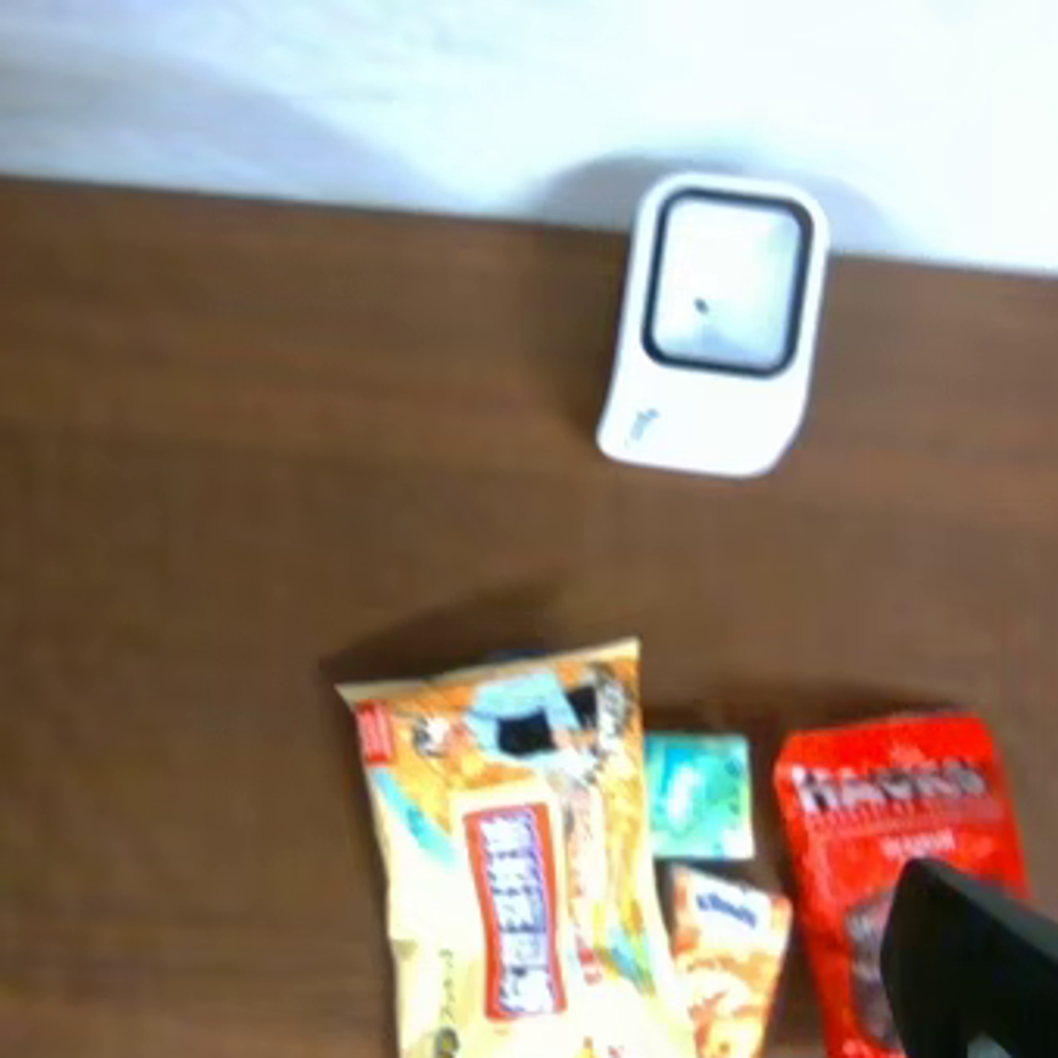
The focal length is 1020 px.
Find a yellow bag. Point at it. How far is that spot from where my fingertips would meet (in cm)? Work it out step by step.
Where the fingertips would meet: at (388, 923), depth ≈ 9.5 cm
Yellow bag: at (541, 1028), depth ≈ 40.9 cm
Forward = object depth − fingertip depth = 40.9 − 9.5 = 31.4 cm
Right of the fingertips ≈ 5.9 cm
Down from the fingertips ≈ 15.4 cm
Straight-line distance = √(forward² + right² + down²) = √(31.4² + 5.9² + 15.4²) = 35.5 cm
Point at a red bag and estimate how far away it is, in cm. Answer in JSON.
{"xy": [887, 784], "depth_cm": 45.3}
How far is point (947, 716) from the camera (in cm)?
47.9
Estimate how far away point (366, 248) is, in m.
0.572
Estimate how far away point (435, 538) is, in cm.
52.0
